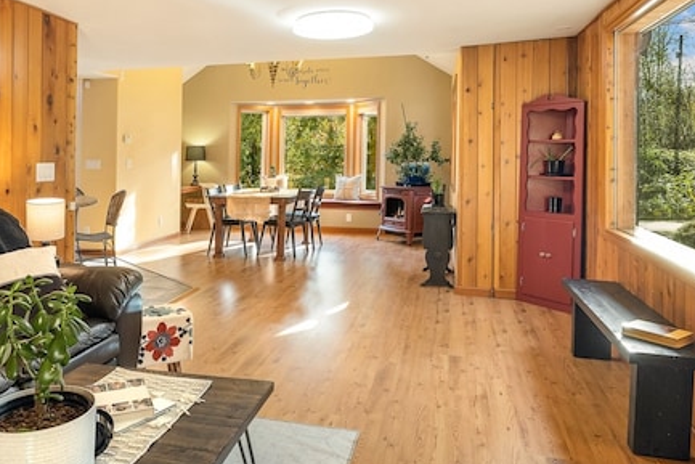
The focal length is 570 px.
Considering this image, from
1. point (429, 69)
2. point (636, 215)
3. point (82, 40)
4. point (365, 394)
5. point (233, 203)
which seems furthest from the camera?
point (429, 69)

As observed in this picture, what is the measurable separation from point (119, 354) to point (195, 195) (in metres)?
7.40

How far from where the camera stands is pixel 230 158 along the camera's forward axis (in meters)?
10.4

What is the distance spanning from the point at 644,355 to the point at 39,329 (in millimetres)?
2281

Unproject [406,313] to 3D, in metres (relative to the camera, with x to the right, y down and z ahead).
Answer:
(0.48, 0.67, 4.77)

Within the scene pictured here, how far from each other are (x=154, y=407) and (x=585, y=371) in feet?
8.93

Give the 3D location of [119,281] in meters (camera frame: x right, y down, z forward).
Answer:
(-1.20, 0.26, 2.90)

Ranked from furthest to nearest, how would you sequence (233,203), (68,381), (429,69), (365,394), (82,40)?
(429,69) > (233,203) > (82,40) > (365,394) > (68,381)

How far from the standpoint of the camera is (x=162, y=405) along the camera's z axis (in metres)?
1.70

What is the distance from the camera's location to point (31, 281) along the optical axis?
1.27 metres

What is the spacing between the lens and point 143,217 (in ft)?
25.8

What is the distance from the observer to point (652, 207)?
351 cm

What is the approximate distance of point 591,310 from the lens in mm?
3127

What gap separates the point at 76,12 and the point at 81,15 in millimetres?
86

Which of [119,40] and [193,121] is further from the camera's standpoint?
[193,121]

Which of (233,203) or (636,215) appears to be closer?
(636,215)

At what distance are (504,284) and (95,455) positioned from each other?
450 cm

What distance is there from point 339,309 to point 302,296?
54 cm

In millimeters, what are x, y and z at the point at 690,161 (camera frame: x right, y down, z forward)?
(1655, -345, 2919)

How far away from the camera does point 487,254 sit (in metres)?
5.37

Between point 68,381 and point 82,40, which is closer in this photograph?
point 68,381

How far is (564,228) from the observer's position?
484cm

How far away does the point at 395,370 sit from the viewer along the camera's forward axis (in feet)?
11.3
